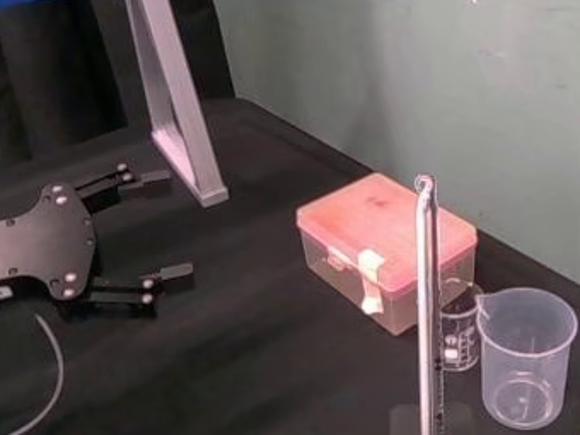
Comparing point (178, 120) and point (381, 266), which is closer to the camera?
point (381, 266)

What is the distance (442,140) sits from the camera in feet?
3.263

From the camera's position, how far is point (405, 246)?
0.469 meters

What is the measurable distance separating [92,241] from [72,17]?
2.521 ft

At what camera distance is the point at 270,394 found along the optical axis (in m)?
0.451

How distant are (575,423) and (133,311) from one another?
0.885 feet

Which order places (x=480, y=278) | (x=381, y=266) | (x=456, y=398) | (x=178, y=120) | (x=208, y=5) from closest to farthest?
1. (x=456, y=398)
2. (x=381, y=266)
3. (x=480, y=278)
4. (x=178, y=120)
5. (x=208, y=5)

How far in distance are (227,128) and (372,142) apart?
1.418 ft

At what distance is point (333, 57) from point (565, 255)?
535mm

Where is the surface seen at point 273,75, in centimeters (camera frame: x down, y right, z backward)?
(-29.5, -3.2, -140.6)

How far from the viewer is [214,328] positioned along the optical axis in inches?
20.22

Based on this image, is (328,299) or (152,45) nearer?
(328,299)

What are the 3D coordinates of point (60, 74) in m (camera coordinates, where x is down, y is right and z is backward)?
(-0.225, -0.354, -1.098)

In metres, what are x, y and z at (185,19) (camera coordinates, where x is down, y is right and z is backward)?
(-0.280, -0.146, -0.967)

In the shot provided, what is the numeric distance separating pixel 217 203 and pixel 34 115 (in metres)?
0.586

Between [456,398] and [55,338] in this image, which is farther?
[55,338]

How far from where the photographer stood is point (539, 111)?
79.8 centimetres

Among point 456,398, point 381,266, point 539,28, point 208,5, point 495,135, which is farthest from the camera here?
point 208,5

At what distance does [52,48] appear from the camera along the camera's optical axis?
107.4cm

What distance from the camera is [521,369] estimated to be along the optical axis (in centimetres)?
35.9

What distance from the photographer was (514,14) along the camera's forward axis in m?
0.765

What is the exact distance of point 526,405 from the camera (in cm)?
38.0

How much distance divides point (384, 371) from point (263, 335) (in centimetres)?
9.7
